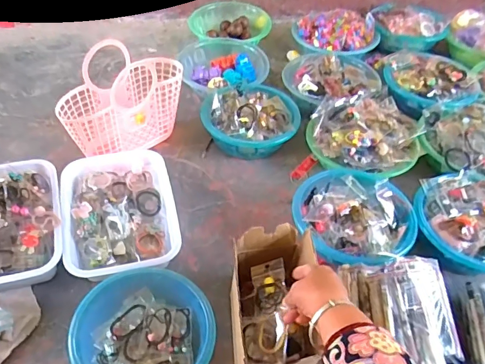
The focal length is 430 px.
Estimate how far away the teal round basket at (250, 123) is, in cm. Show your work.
Edges: (201, 120), (301, 120)
Real size ≈ 24.0 cm
Size in the image = 301 - 201 = 100 px
Distance from the camera = focal length * real size / size in the image = 430 * 24.0 / 100 = 103.2 cm
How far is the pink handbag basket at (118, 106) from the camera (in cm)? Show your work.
Edges: (56, 103), (178, 102)
Real size ≈ 26.8 cm
Size in the image = sqrt((178 - 56)^2 + (103 - 102)^2) = 122 px
Distance from the camera = focal length * real size / size in the image = 430 * 26.8 / 122 = 94.5 cm
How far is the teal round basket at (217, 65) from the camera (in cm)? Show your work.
Edges: (183, 73), (268, 58)
Real size ≈ 23.3 cm
Size in the image = sqrt((268 - 183)^2 + (73 - 58)^2) = 86 px
Distance from the camera = focal length * real size / size in the image = 430 * 23.3 / 86 = 116.5 cm
